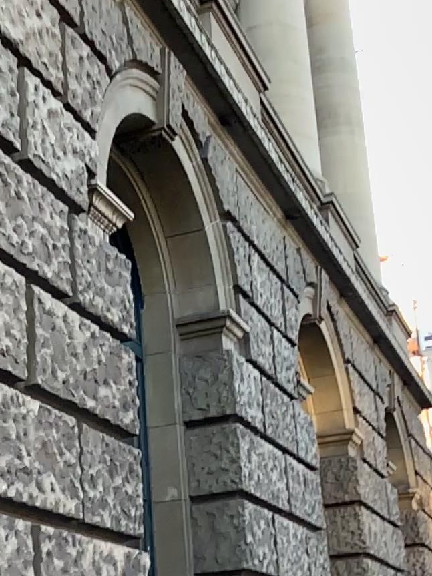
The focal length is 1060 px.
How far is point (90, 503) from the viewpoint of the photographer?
14.6ft

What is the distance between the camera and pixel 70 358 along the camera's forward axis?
179 inches

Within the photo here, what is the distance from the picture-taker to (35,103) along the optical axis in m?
4.77

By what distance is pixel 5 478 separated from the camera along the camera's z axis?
150 inches

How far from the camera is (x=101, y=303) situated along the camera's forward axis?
16.3 feet

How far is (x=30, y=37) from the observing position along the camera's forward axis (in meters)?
4.88
